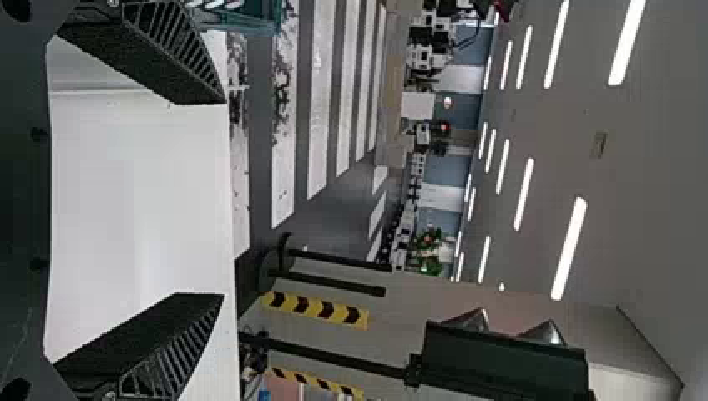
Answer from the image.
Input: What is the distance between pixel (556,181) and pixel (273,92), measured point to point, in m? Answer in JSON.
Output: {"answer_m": 3.918}
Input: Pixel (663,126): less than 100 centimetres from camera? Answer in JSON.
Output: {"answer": false}
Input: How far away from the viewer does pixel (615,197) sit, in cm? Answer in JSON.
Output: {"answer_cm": 314.0}
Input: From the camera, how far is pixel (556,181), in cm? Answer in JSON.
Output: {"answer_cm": 466.2}
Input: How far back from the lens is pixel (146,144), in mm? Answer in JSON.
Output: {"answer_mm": 452}
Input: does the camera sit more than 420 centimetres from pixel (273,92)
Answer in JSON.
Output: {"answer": false}
